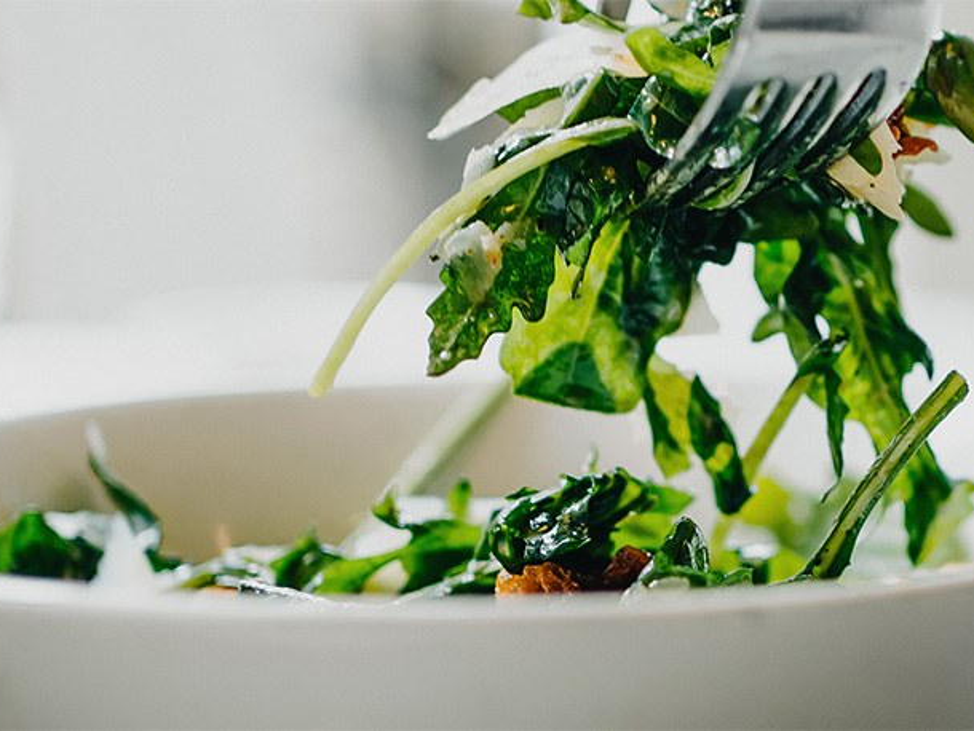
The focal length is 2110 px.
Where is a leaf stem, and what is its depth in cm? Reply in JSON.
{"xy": [454, 217], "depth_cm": 31.5}
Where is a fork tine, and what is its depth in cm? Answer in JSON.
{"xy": [704, 144], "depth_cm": 29.3}
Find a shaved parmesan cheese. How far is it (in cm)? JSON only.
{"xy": [540, 75], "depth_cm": 33.9}
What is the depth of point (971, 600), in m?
0.27
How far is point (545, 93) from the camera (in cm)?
33.8
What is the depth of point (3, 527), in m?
0.40
